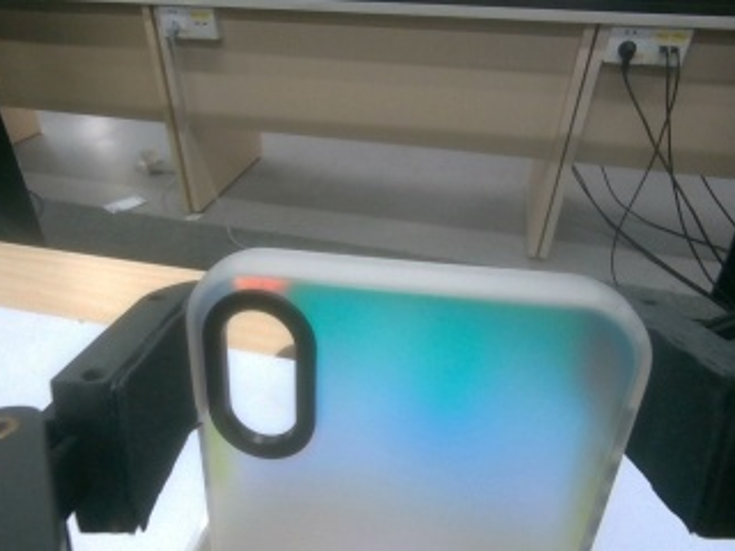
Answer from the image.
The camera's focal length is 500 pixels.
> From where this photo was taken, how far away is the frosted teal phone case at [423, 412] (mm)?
Roughly 80 millimeters from the viewpoint.
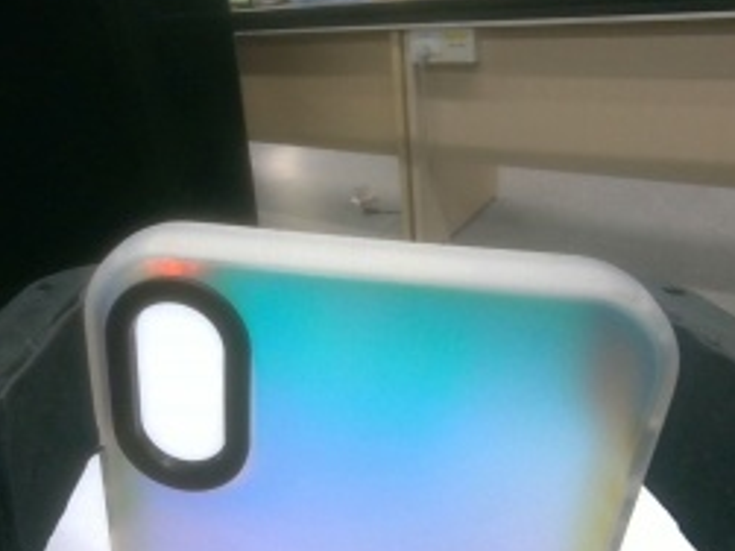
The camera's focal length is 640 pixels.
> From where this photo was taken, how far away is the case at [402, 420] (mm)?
Roughly 80 millimeters from the viewpoint.
